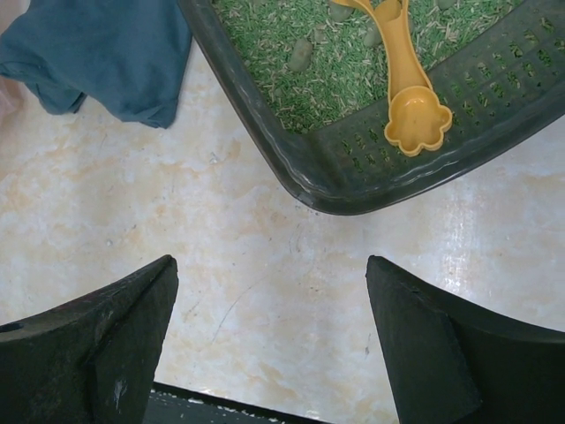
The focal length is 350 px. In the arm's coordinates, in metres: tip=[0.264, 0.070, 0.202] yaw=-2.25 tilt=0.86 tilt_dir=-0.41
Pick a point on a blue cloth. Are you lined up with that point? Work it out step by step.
Blue cloth: at (118, 52)
Going straight down, the gripper lands at: (336, 226)
Offset right in the image ≈ -0.216 m
Offset up in the image ≈ 0.174 m
Image right, in the arm's axes = (cos(yaw), sin(yaw)) = (cos(-2.25), sin(-2.25)) = (-0.628, -0.778)
Image up, in the arm's axes = (-sin(yaw), cos(yaw)) = (0.778, -0.628)
Move = offset right * image right + offset up * image up = -0.216 * (-0.628, -0.778) + 0.174 * (0.778, -0.628) = (0.271, 0.059) m
Target = tip + move = (0.264, 0.070) + (0.271, 0.059) = (0.535, 0.129) m
Distance to move = sqrt(0.271^2 + 0.059^2) = 0.277 m
Lined up (within 0.02 m)? 0.277 >= 0.02, so no
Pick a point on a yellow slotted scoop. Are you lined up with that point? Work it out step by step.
Yellow slotted scoop: at (418, 124)
Going straight down, the gripper lands at: (336, 226)
Offset right in the image ≈ 0.065 m
Offset up in the image ≈ 0.076 m
Image right, in the arm's axes = (cos(yaw), sin(yaw)) = (cos(-2.25), sin(-2.25)) = (-0.628, -0.778)
Image up, in the arm's axes = (-sin(yaw), cos(yaw)) = (0.778, -0.628)
Move = offset right * image right + offset up * image up = 0.065 * (-0.628, -0.778) + 0.076 * (0.778, -0.628) = (0.018, -0.098) m
Target = tip + move = (0.264, 0.070) + (0.018, -0.098) = (0.282, -0.028) m
Distance to move = sqrt(0.018^2 + (-0.098)^2) = 0.100 m
Lined up (within 0.02 m)? 0.100 >= 0.02, so no
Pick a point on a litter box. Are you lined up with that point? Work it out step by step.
Litter box: at (500, 84)
Going straight down, the gripper lands at: (336, 226)
Offset right in the image ≈ 0.115 m
Offset up in the image ≈ 0.101 m
Image right, in the arm's axes = (cos(yaw), sin(yaw)) = (cos(-2.25), sin(-2.25)) = (-0.628, -0.778)
Image up, in the arm's axes = (-sin(yaw), cos(yaw)) = (0.778, -0.628)
Move = offset right * image right + offset up * image up = 0.115 * (-0.628, -0.778) + 0.101 * (0.778, -0.628) = (0.006, -0.153) m
Target = tip + move = (0.264, 0.070) + (0.006, -0.153) = (0.270, -0.083) m
Distance to move = sqrt(0.006^2 + (-0.153)^2) = 0.153 m
Lined up (within 0.02 m)? 0.153 >= 0.02, so no
